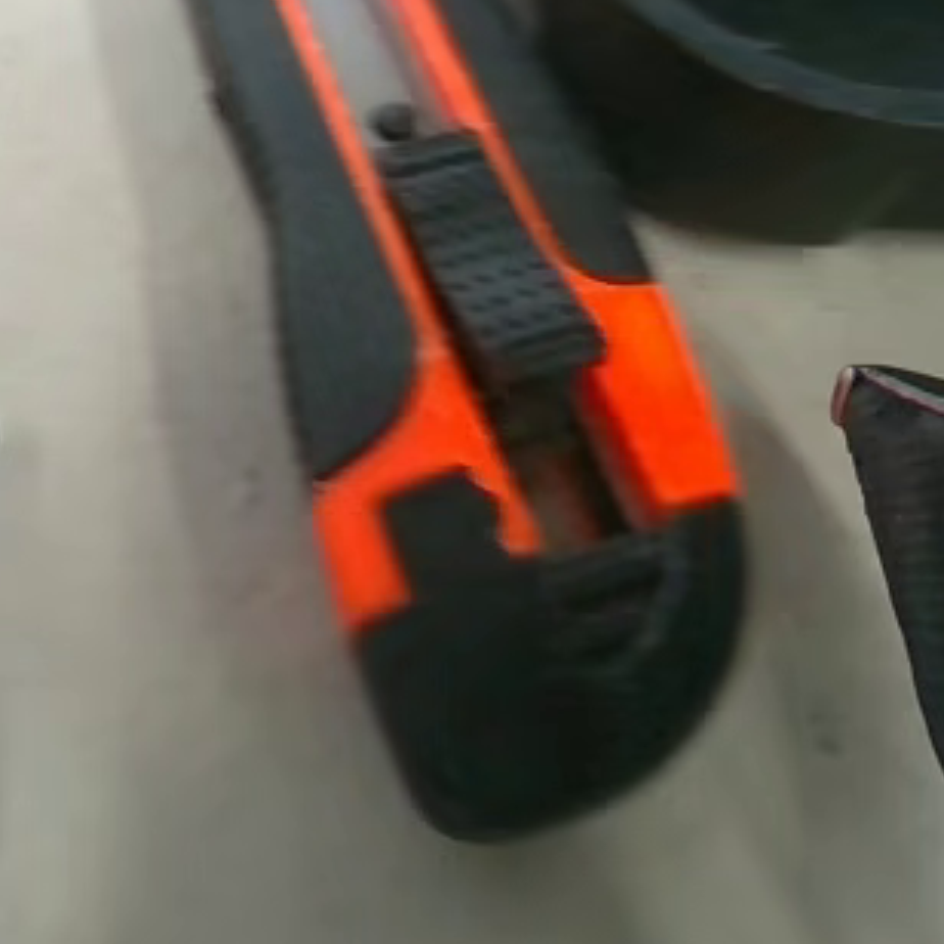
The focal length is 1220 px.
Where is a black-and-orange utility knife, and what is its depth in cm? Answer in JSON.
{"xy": [513, 452], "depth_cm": 10.1}
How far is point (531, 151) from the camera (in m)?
0.11
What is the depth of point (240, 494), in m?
0.11
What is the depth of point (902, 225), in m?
0.12
